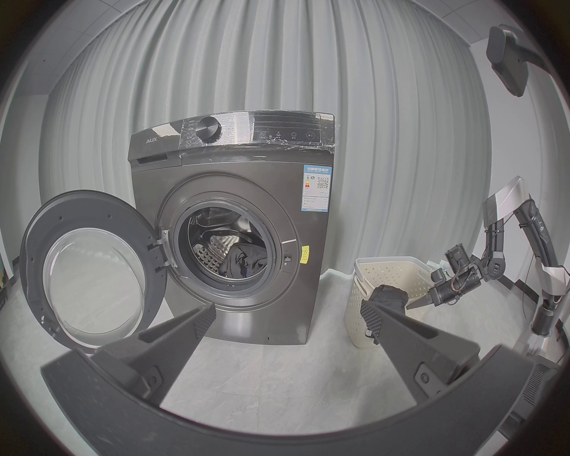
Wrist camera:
### What's the depth to the surface at (152, 277)?
Depth: 363 millimeters.

### How far off is the surface at (189, 176) from whoever took this picture?
Roughly 348 millimeters.

### The surface at (150, 299) vs the surface at (202, 139): is the first one farther from the camera?
Yes.

